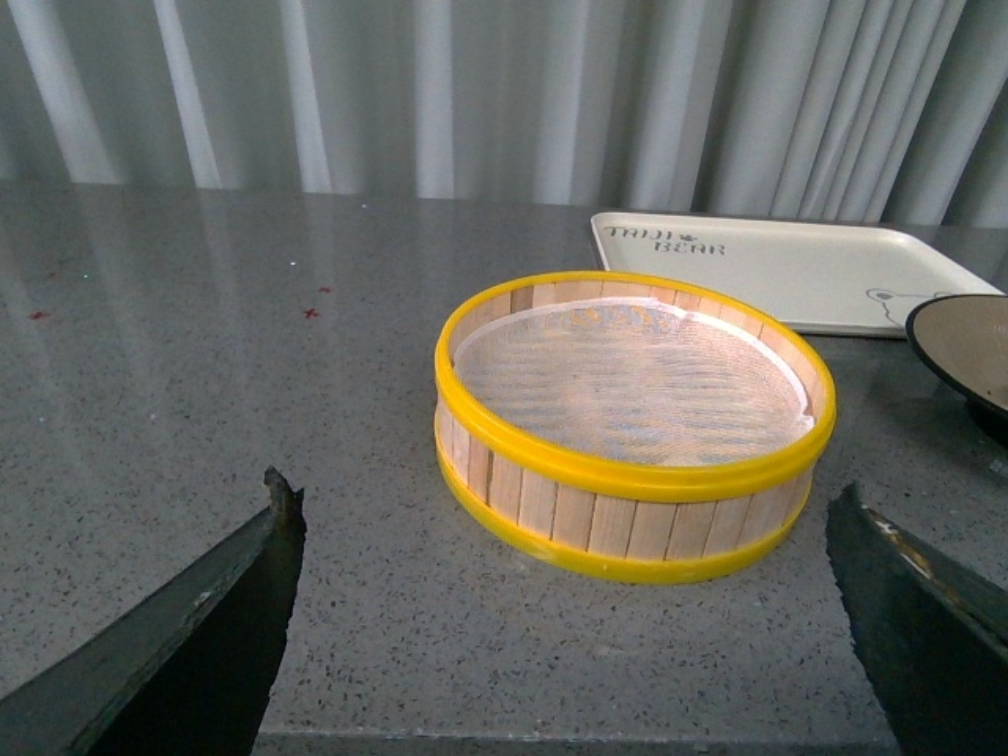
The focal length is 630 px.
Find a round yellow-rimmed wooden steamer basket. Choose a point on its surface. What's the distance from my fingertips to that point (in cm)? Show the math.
Where the fingertips would meet: at (558, 520), depth ≈ 10.2 cm
Round yellow-rimmed wooden steamer basket: at (596, 515), depth ≈ 27.9 cm
Ahead = object depth - fingertip depth = 27.9 - 10.2 = 17.7 cm
Right of the fingertips ≈ 3.2 cm
Down from the fingertips ≈ 3.6 cm
Straight-line distance = √(ahead² + right² + down²) = √(17.7² + 3.2² + 3.6²) = 18.3 cm
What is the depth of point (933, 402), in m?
0.448
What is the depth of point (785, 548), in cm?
32.0
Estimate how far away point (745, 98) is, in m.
0.733
